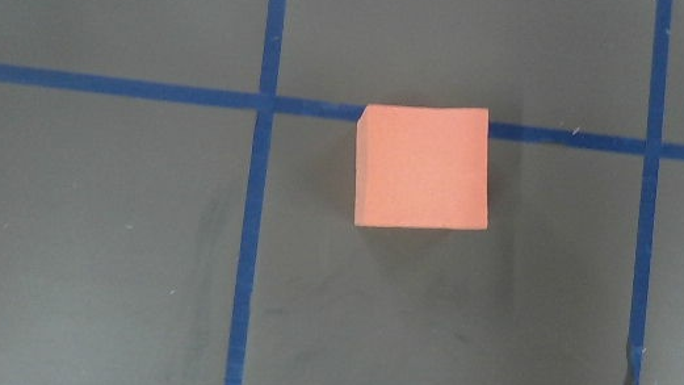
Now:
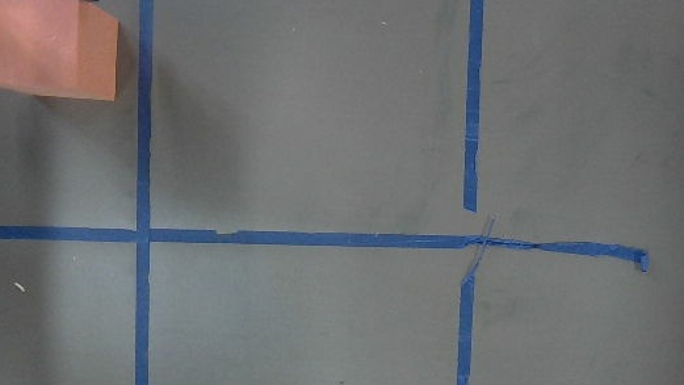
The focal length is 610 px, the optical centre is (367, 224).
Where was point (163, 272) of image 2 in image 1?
out of view
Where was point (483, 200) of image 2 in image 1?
out of view
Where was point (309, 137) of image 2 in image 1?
[16, 365]
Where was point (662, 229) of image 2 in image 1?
out of view
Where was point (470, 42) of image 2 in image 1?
[241, 258]
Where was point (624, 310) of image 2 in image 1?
out of view
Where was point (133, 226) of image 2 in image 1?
out of view
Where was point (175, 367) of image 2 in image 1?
out of view
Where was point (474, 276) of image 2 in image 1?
out of view
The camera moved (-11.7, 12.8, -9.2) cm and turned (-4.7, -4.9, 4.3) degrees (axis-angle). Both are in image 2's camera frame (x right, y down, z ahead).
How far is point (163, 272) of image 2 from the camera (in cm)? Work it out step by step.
Same point in image 1: out of view, so can't triangulate
Estimated depth ≈ 45.8 cm
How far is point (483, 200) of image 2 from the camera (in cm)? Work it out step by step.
Same point in image 1: out of view, so can't triangulate
Estimated depth ≈ 45.5 cm
